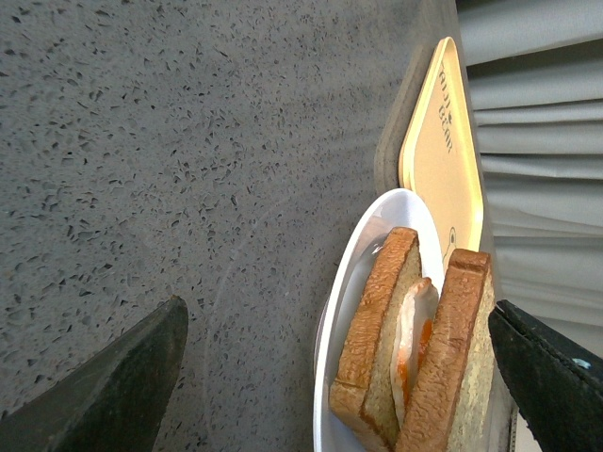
Query: To get my fingers lined up with the plate at <399, 207>, which way and how far do I move sideways, in cm? Number only. Positive means left.
Result: -4.9
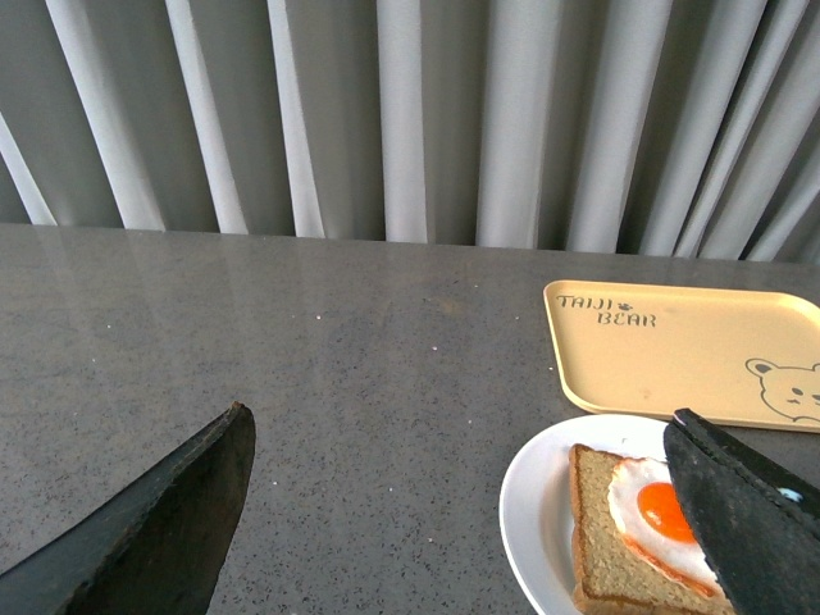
Query: To get my fingers lined up with the plate at <533, 506>, which way and how far do I move sideways, in cm? Number only. Count left as positive.
Result: -7.3
